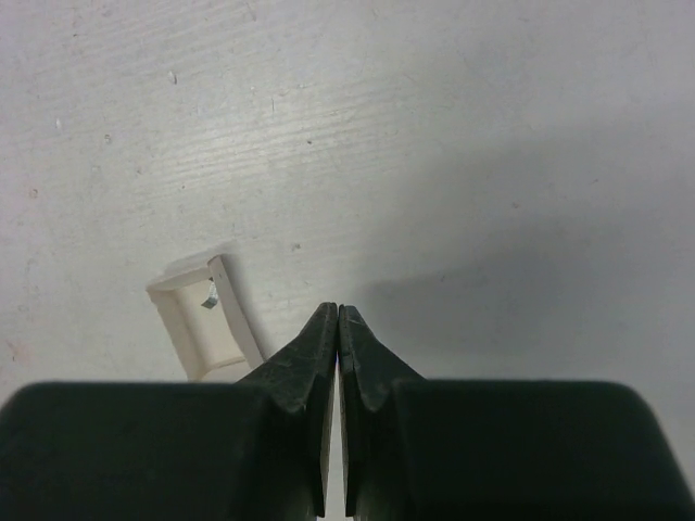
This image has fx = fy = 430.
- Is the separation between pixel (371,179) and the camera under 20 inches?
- yes
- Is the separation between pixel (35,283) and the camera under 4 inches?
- no
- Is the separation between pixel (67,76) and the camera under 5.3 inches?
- no
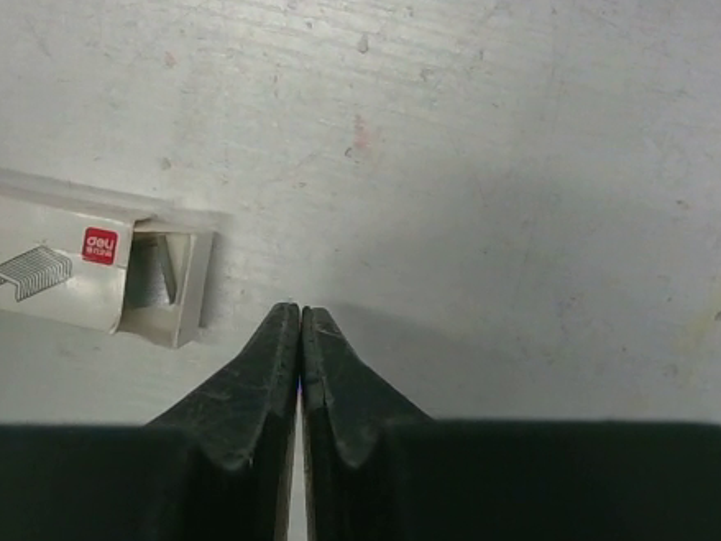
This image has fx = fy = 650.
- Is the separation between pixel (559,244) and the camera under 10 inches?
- yes
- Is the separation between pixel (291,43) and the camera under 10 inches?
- yes
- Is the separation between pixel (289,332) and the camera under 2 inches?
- no
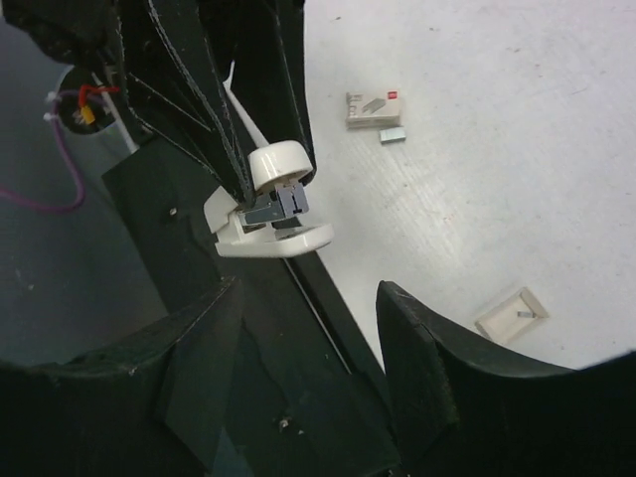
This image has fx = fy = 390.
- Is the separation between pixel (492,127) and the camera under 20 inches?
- yes
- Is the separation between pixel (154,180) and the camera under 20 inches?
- yes
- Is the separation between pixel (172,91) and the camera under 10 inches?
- yes
